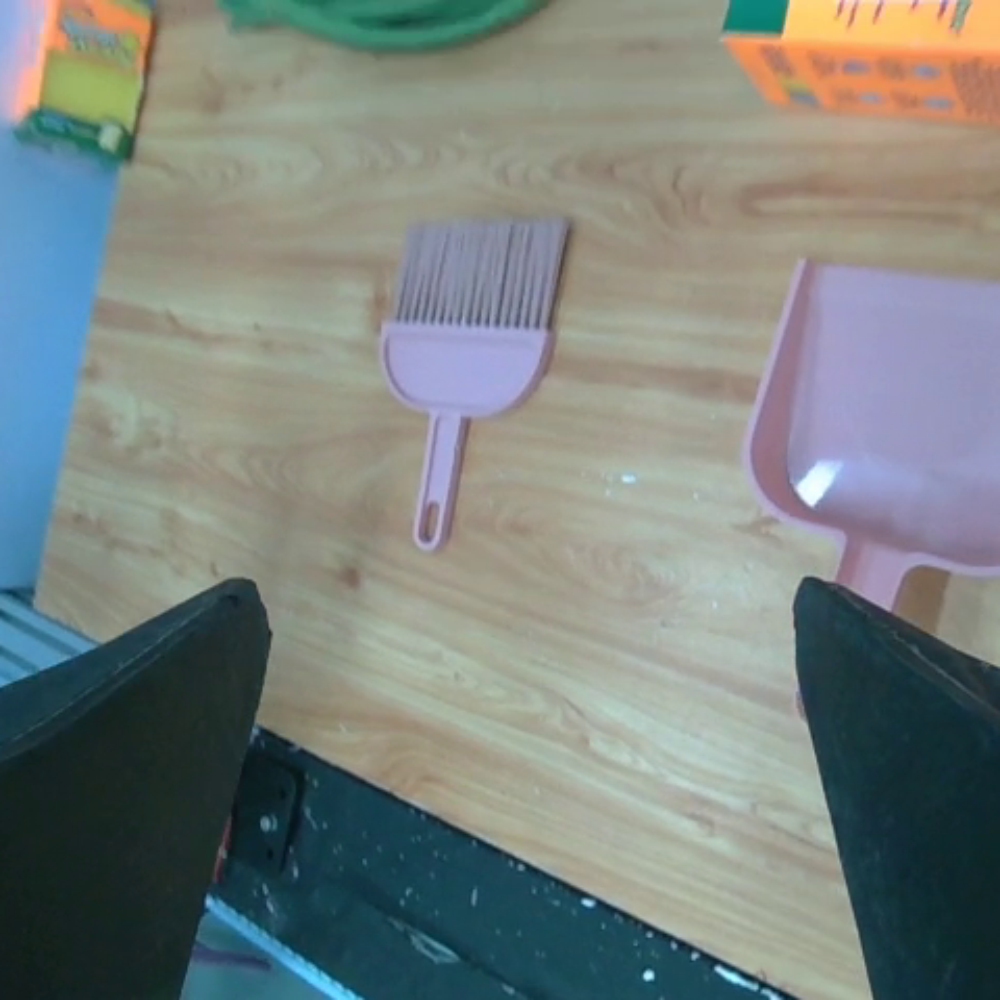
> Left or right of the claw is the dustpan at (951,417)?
Right for the dustpan at (951,417).
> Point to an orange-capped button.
I can't answer that: there isn't an orange-capped button in the photo.
